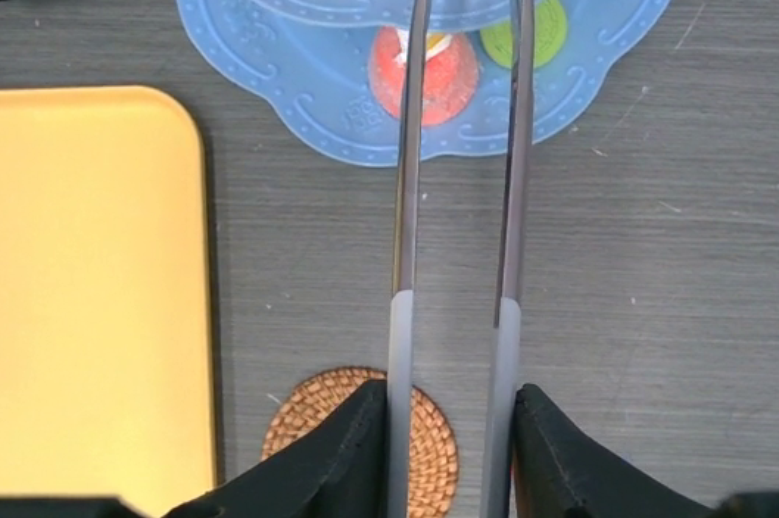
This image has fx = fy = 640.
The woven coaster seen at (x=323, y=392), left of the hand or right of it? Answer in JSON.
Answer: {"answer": "left"}
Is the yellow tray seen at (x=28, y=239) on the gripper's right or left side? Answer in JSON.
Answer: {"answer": "left"}
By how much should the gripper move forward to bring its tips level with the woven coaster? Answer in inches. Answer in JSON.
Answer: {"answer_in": 4.2}
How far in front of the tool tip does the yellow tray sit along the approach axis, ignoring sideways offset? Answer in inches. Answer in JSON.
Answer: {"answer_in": 6.8}
